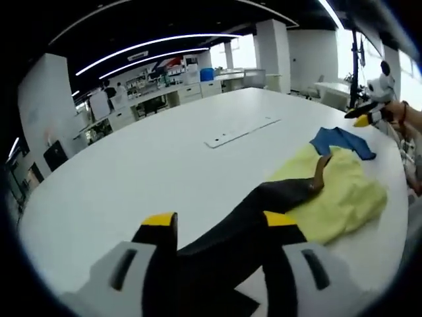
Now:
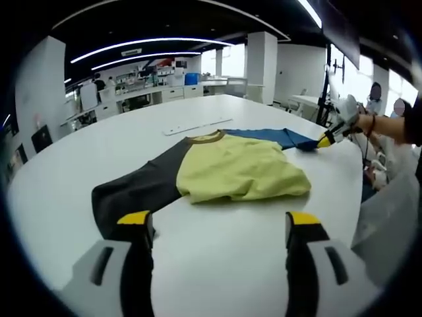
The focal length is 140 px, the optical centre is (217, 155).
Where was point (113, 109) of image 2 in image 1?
[127, 115]
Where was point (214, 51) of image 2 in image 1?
[222, 44]
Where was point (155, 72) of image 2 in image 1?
[166, 73]
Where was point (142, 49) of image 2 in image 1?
[148, 52]
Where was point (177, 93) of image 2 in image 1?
[193, 91]
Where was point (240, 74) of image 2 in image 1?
[253, 65]
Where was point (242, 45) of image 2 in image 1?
[251, 35]
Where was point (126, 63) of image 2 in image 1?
[134, 67]
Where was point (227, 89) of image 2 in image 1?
[245, 81]
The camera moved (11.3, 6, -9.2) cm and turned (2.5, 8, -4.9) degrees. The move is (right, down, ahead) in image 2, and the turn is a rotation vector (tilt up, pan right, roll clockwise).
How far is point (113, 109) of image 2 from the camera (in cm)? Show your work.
Same point in image 1: (127, 115)
Lens distortion: too large to triangulate
Estimated depth ≈ 163.5 cm
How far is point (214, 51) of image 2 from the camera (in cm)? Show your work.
Same point in image 1: (222, 44)
Lens distortion: too large to triangulate
Estimated depth ≈ 546.5 cm
